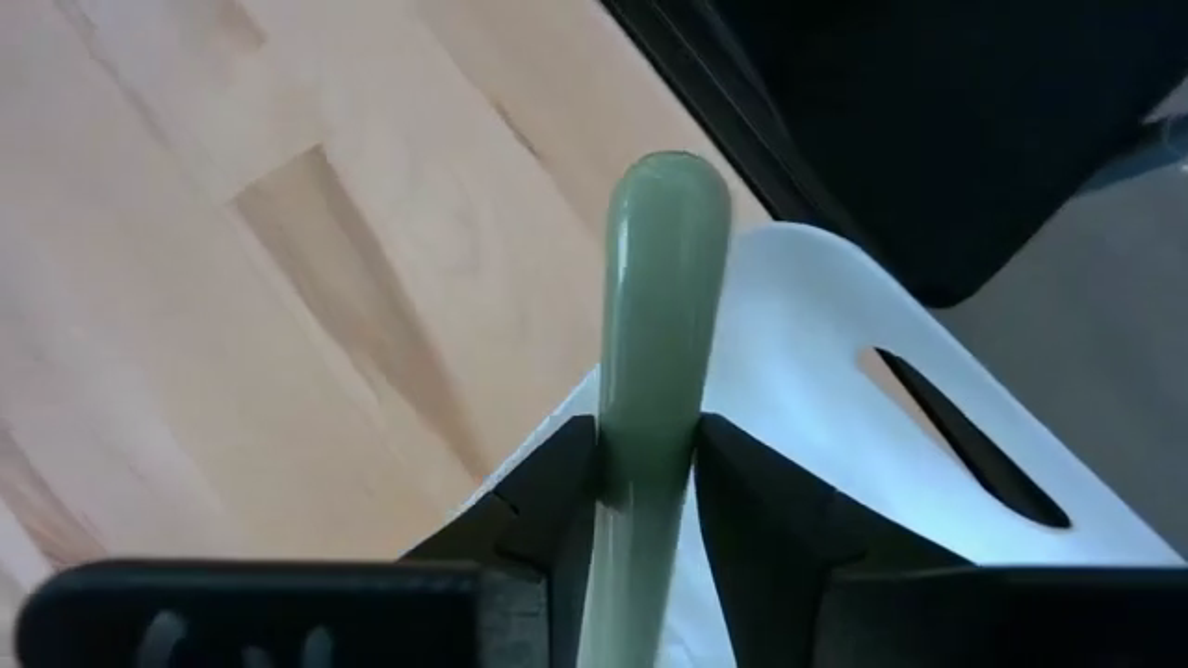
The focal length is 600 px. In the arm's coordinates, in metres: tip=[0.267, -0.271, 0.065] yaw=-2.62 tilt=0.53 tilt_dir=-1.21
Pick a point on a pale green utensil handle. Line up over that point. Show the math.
Pale green utensil handle: at (654, 279)
Where the gripper would land: (653, 444)
Error right in the picture ≈ -0.005 m
Error up in the picture ≈ 0.022 m
Picture right, in the arm's axes = (cos(yaw), sin(yaw)) = (cos(-2.62), sin(-2.62)) = (-0.867, -0.498)
Picture up, in the arm's axes = (-sin(yaw), cos(yaw)) = (0.498, -0.867)
Move = error right × picture right + error up × picture up = -0.005 × (-0.867, -0.498) + 0.022 × (0.498, -0.867) = (0.015, -0.017) m
Target = tip + move = (0.267, -0.271) + (0.015, -0.017) = (0.282, -0.288) m
Length of the move = √(0.015² + (-0.017)²) = 0.023 m
Lined up already (within 0.02 m)? 0.023 ≥ 0.02, so no
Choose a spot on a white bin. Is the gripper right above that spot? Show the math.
White bin: at (838, 372)
Where the gripper would land: (653, 444)
Error right in the picture ≈ 0.069 m
Error up in the picture ≈ 0.022 m
Picture right, in the arm's axes = (cos(yaw), sin(yaw)) = (cos(-2.62), sin(-2.62)) = (-0.867, -0.498)
Picture up, in the arm's axes = (-sin(yaw), cos(yaw)) = (0.498, -0.867)
Move = error right × picture right + error up × picture up = 0.069 × (-0.867, -0.498) + 0.022 × (0.498, -0.867) = (-0.049, -0.053) m
Target = tip + move = (0.267, -0.271) + (-0.049, -0.053) = (0.218, -0.324) m
Length of the move = √((-0.049)² + (-0.053)²) = 0.072 m
Lined up (within 0.02 m)? 0.072 ≥ 0.02, so no
